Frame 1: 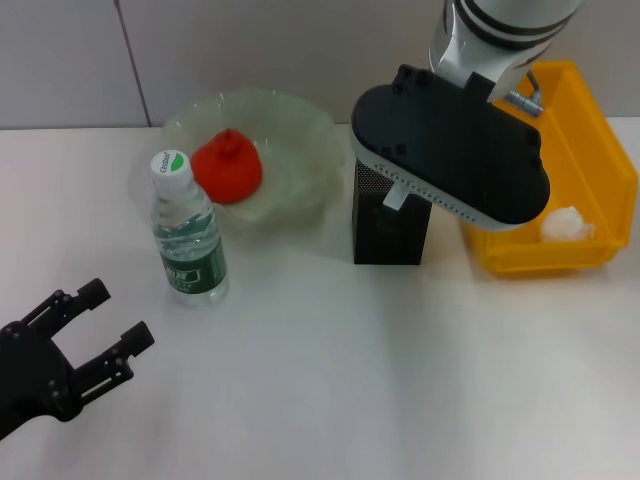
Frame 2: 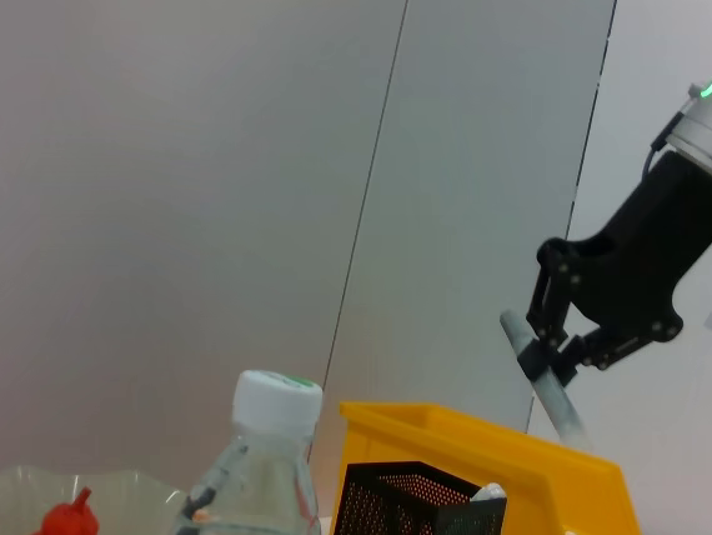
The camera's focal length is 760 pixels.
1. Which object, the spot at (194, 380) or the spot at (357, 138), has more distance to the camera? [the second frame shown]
spot at (357, 138)
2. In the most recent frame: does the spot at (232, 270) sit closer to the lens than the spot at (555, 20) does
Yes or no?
yes
